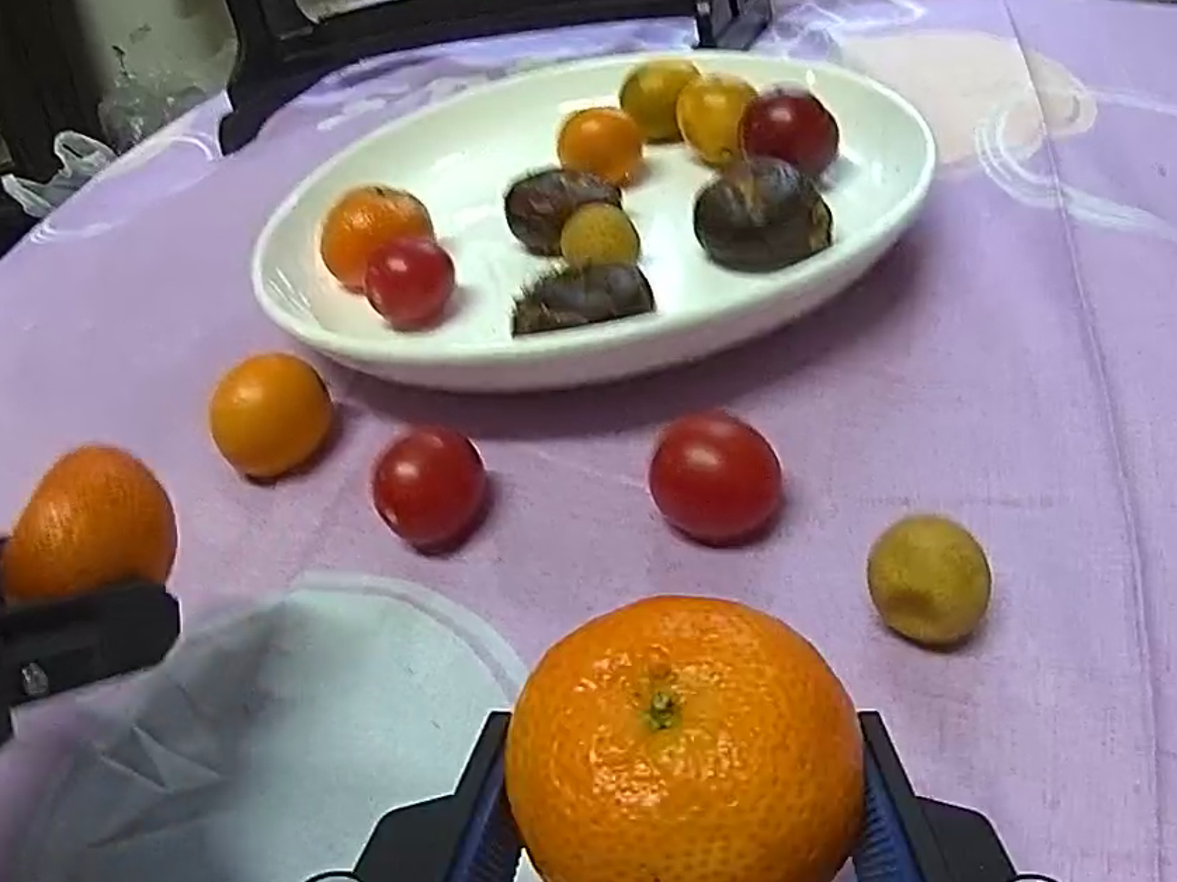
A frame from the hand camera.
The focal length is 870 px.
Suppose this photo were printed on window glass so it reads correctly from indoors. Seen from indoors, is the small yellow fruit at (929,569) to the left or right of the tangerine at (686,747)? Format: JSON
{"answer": "right"}

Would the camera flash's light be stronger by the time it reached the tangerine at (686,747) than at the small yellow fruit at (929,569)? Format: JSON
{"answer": "yes"}

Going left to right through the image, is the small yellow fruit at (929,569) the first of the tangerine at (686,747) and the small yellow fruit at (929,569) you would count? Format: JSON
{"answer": "no"}

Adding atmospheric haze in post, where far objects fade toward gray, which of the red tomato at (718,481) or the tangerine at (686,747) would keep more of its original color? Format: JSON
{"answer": "the tangerine"}

